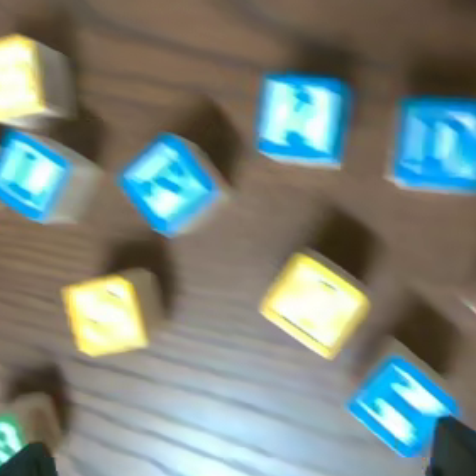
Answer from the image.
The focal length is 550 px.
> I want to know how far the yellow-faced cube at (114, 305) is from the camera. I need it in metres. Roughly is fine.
0.23 m
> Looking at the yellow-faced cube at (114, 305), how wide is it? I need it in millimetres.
39 mm
